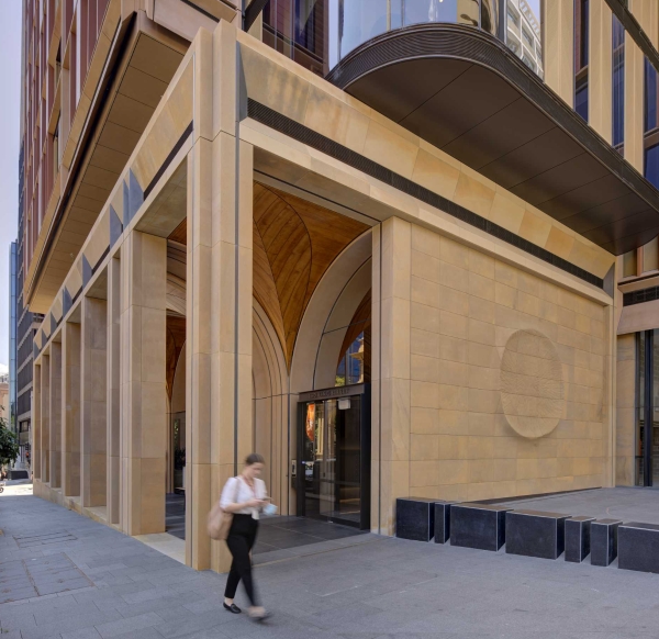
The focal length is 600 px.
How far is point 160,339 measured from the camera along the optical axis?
12392mm

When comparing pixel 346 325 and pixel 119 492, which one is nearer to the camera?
pixel 119 492

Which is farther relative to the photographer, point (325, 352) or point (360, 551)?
point (325, 352)

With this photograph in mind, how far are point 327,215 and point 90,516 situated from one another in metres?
9.80

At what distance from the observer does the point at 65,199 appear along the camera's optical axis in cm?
2184

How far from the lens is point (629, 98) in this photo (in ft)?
63.1

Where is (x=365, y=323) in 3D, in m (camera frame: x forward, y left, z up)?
(15.73, -0.94, -0.10)

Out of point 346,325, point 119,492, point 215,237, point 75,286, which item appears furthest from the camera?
point 75,286

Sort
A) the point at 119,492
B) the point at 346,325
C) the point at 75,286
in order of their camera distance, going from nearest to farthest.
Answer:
the point at 119,492, the point at 346,325, the point at 75,286

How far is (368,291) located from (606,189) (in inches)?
272

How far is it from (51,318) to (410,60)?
20.2 m

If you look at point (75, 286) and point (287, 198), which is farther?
point (75, 286)

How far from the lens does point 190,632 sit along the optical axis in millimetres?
5879

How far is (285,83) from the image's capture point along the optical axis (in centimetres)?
1003

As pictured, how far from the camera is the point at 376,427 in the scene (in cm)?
1196

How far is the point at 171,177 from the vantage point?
10429 mm

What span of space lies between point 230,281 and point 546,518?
19.4 feet

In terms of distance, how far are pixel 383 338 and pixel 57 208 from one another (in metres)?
16.7

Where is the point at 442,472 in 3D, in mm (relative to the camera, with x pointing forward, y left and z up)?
(12537, -2362, -3213)

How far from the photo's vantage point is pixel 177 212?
1153 centimetres

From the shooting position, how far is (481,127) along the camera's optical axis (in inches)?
492

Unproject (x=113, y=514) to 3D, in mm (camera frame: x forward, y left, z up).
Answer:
(13150, 4742, -4283)

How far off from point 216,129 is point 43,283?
80.6 ft
